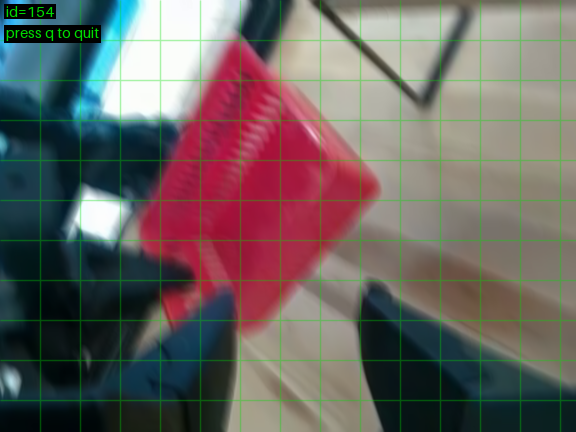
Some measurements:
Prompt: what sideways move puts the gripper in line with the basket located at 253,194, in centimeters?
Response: Left: 1.4 centimeters

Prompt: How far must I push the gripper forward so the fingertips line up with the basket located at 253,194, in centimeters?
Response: 18.3 centimeters

